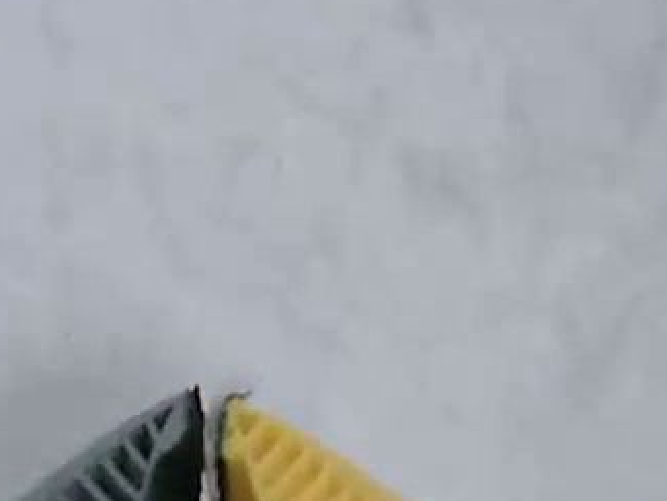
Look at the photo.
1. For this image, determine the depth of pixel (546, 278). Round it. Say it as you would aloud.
Sixteen centimetres
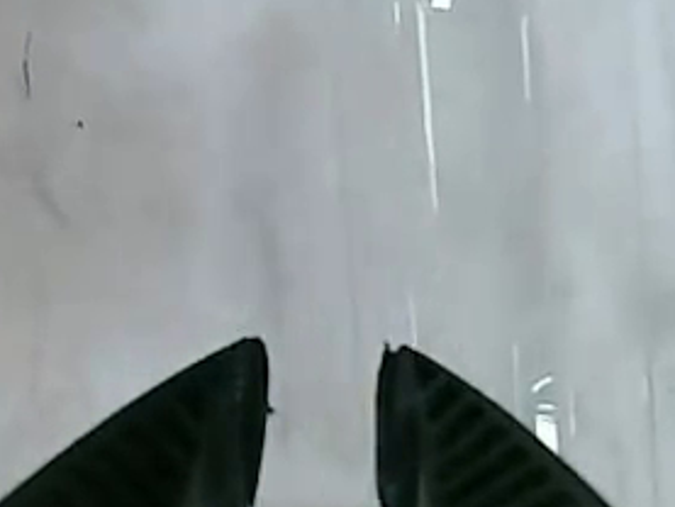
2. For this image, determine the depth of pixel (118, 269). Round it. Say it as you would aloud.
Nineteen centimetres
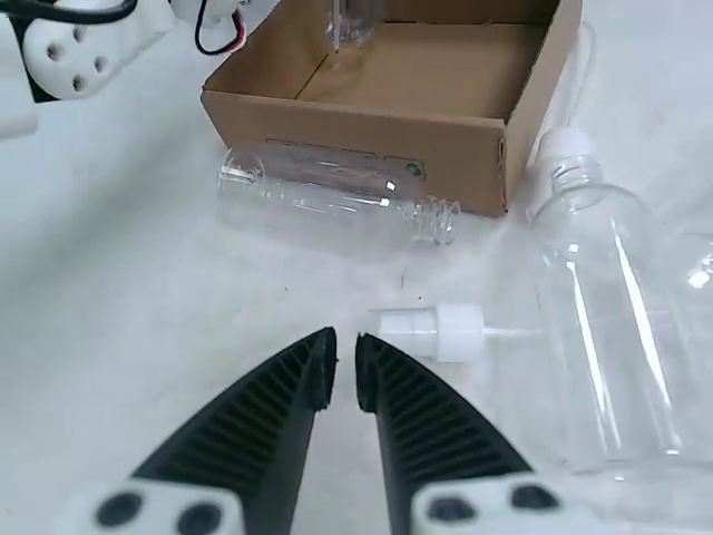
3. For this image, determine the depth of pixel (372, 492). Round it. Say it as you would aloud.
Nineteen centimetres
